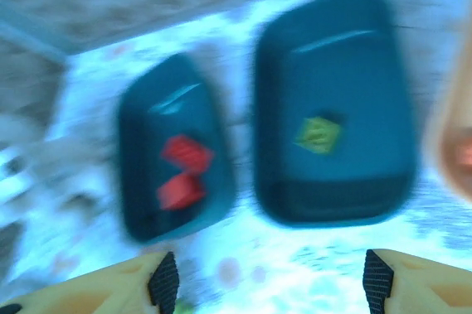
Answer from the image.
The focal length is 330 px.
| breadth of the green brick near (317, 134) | 40 mm |
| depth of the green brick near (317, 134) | 357 mm |
